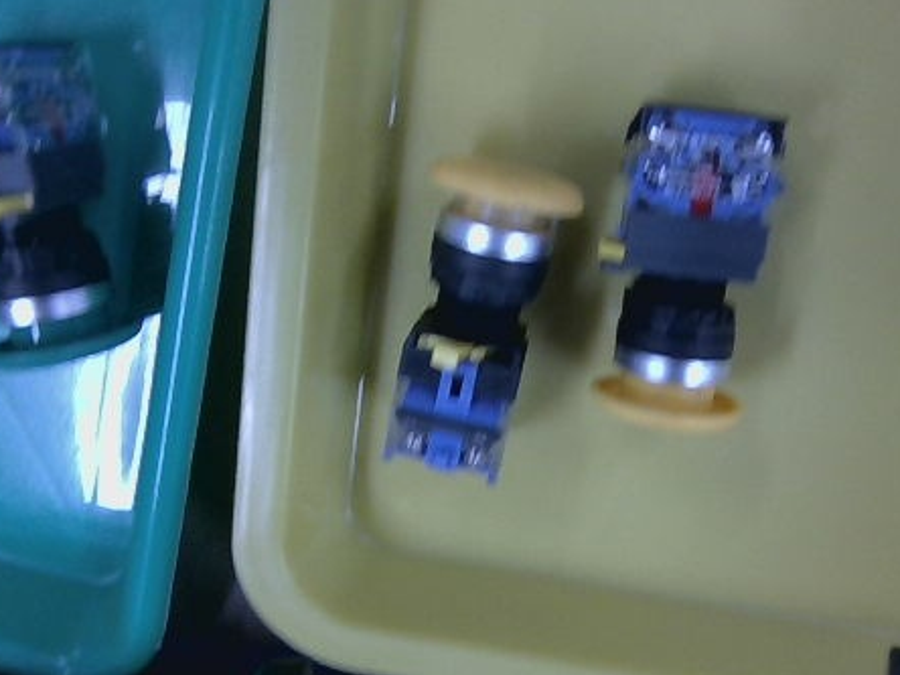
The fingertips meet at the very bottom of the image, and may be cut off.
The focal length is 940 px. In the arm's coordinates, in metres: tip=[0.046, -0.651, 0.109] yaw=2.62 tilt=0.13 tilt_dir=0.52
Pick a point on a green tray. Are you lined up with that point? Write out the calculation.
Green tray: at (31, 481)
Going straight down, the gripper lands at: (592, 454)
Offset right in the image ~ -0.165 m
Offset up in the image ~ -0.008 m
Image right, in the arm's axes = (cos(yaw), sin(yaw)) = (cos(2.62), sin(2.62)) = (-0.867, 0.498)
Image up, in the arm's axes = (-sin(yaw), cos(yaw)) = (-0.498, -0.867)
Move = offset right * image right + offset up * image up = -0.165 * (-0.867, 0.498) + (-0.008) * (-0.498, -0.867) = (0.147, -0.075) m
Goal = tip + move = (0.046, -0.651) + (0.147, -0.075) = (0.193, -0.726) m
Distance to move = sqrt(0.147**2 + (-0.075)**2) = 0.165 m
Lined up (within 0.02 m)? 0.165 >= 0.02, so no
